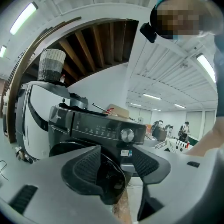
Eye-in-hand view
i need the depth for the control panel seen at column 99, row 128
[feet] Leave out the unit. 1.0
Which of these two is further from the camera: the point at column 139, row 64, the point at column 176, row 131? point at column 176, row 131
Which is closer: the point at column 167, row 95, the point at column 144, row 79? point at column 144, row 79
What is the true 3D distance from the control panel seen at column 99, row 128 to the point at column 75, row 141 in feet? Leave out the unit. 0.5
